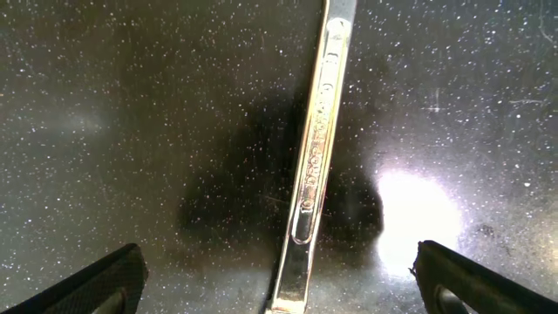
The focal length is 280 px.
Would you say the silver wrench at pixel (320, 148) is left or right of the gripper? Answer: Right.
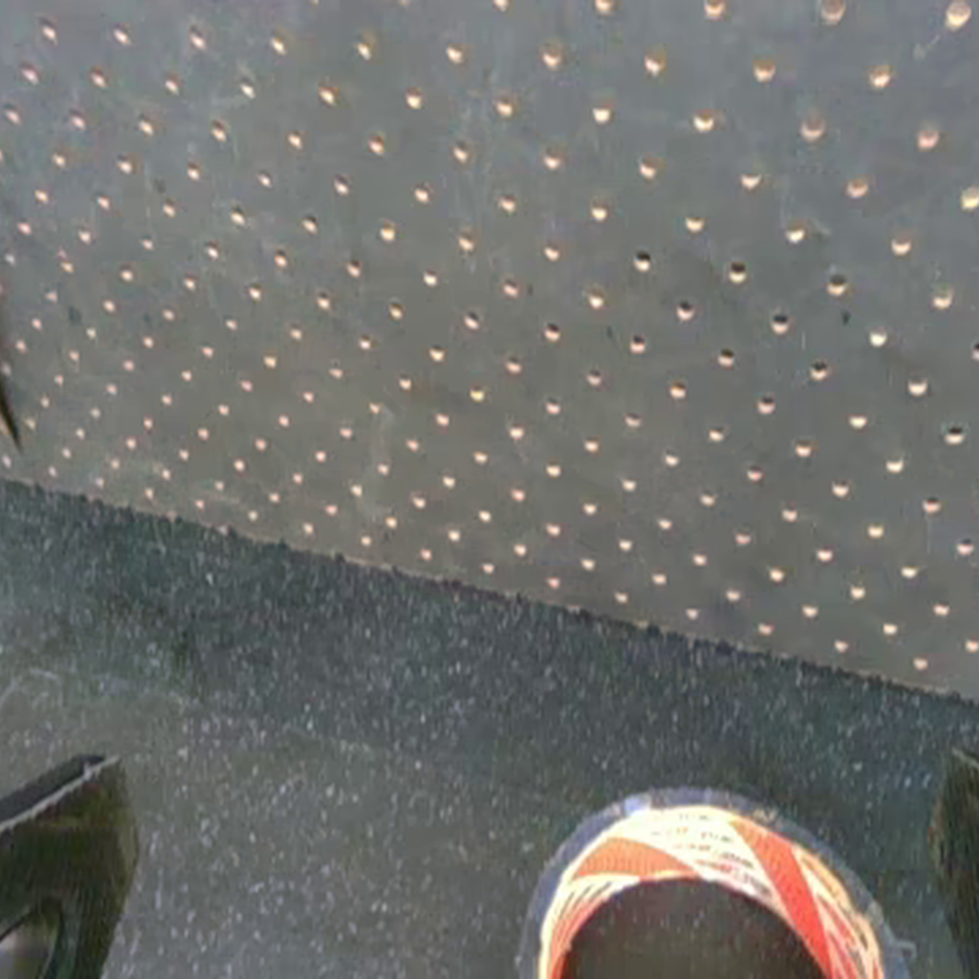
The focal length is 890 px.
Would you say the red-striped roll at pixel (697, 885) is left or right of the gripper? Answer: Right.
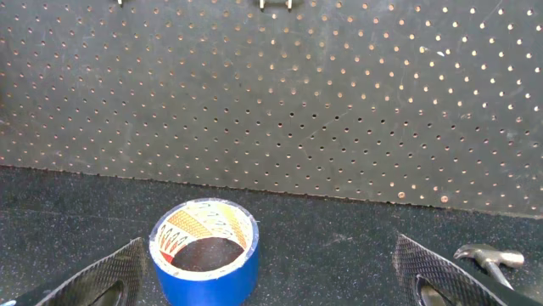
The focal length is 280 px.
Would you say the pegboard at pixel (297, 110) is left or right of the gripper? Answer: Right.
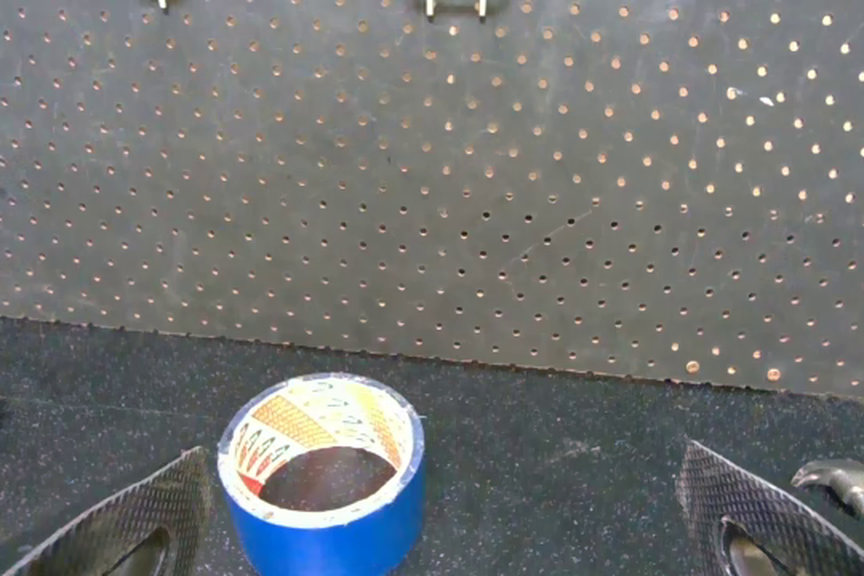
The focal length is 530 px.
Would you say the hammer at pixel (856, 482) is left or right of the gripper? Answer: Right.
